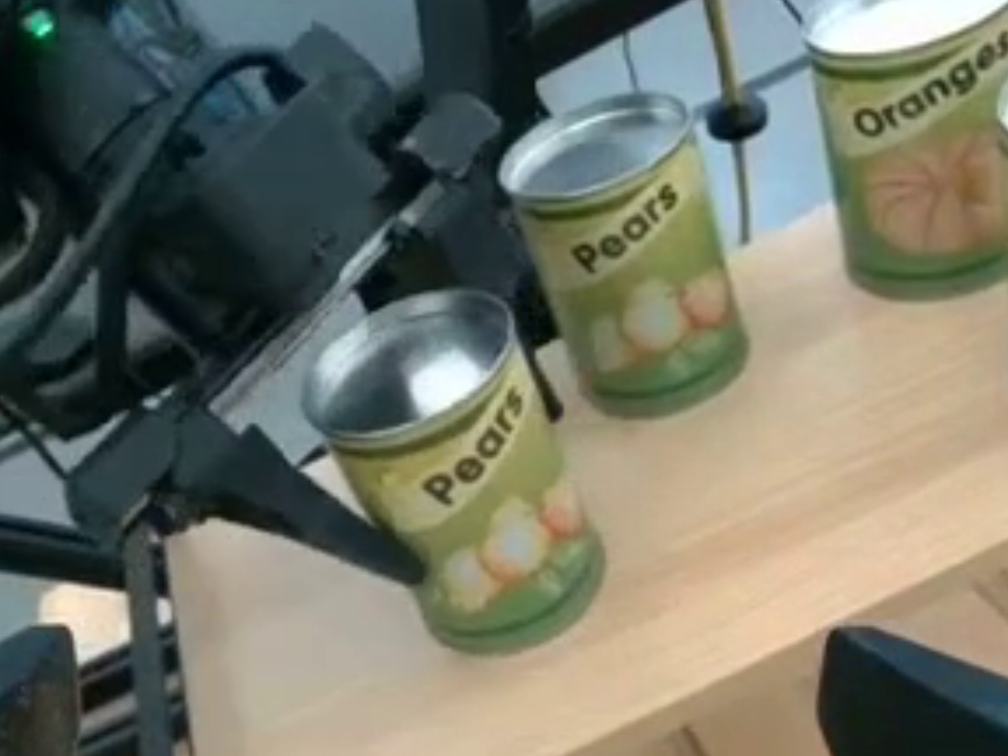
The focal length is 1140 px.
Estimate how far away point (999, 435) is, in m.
0.35
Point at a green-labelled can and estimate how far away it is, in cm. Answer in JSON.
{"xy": [603, 180], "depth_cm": 38.9}
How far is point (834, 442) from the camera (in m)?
0.38
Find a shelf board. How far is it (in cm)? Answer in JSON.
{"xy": [799, 505], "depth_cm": 36.7}
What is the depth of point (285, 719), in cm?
39.0
